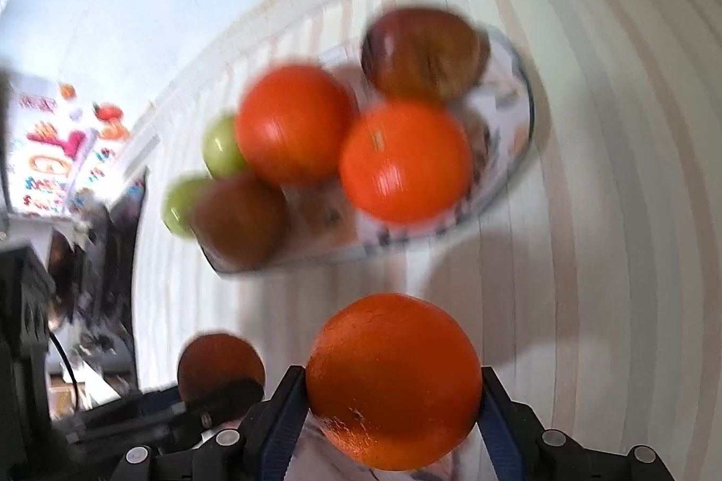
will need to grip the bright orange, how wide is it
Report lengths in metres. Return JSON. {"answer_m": 0.056}
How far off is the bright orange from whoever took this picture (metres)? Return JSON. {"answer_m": 0.096}
